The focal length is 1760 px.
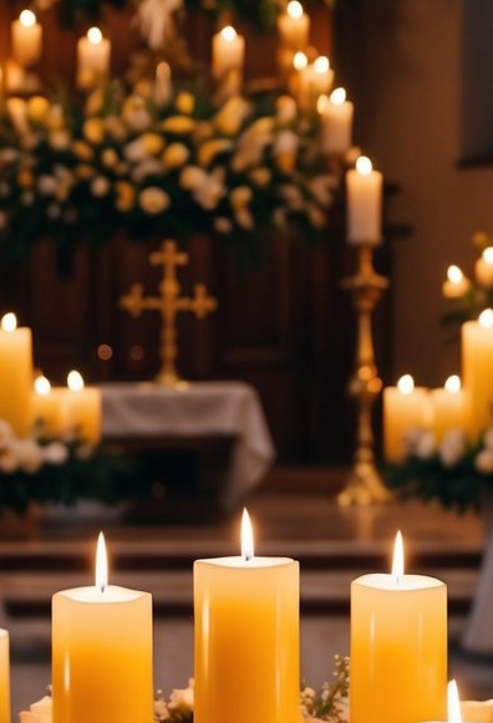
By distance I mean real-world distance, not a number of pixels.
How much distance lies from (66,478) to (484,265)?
2361 millimetres

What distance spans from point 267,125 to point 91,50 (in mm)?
870

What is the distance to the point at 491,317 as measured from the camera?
5.77 meters

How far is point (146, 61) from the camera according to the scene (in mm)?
8316

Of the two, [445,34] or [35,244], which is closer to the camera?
[35,244]

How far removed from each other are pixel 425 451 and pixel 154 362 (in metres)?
3.25

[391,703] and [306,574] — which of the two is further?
[306,574]

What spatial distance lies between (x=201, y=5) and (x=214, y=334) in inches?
64.5

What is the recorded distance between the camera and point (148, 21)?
8.33m

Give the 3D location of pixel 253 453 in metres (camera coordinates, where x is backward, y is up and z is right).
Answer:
(-7.07, -0.37, 0.03)

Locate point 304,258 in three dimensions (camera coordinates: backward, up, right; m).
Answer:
(-9.07, 0.53, 0.30)

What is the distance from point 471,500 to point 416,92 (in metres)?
4.44

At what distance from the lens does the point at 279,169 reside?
296 inches

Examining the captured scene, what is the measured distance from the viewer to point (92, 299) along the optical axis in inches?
349

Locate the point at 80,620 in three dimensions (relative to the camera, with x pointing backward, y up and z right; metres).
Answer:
(-1.55, -0.23, -0.15)

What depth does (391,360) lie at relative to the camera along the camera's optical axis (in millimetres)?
9406

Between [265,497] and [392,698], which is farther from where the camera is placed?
[265,497]

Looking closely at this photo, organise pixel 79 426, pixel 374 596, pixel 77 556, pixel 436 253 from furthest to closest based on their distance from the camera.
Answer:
pixel 436 253, pixel 77 556, pixel 79 426, pixel 374 596

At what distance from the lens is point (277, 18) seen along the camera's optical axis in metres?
8.69

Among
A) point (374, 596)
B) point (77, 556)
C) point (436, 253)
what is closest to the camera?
point (374, 596)

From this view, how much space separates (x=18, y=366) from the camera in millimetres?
5243

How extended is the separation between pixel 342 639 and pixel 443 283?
4.20 meters

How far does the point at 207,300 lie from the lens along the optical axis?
25.6ft
